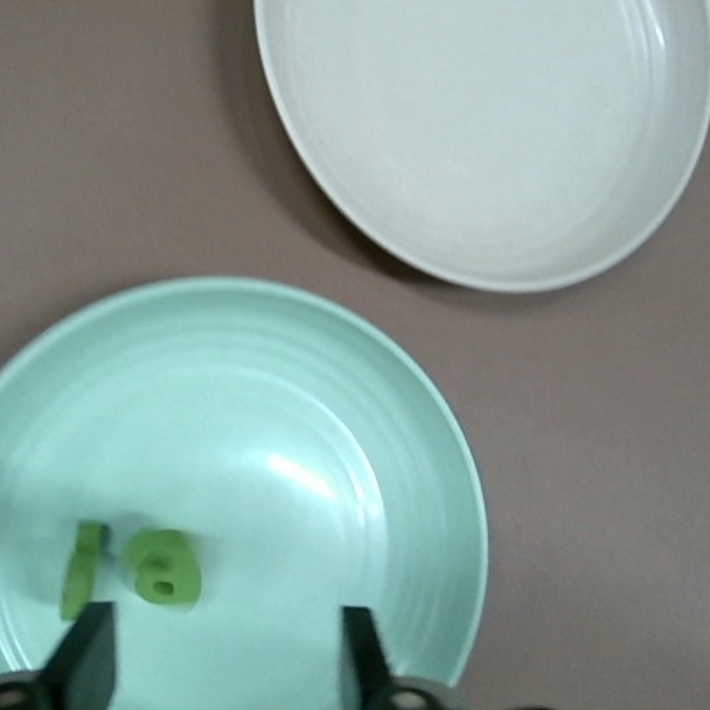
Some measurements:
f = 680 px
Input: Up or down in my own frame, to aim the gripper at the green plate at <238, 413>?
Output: It's up in the gripper's frame.
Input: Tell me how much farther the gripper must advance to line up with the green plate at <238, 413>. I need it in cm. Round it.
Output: 9 cm or so.
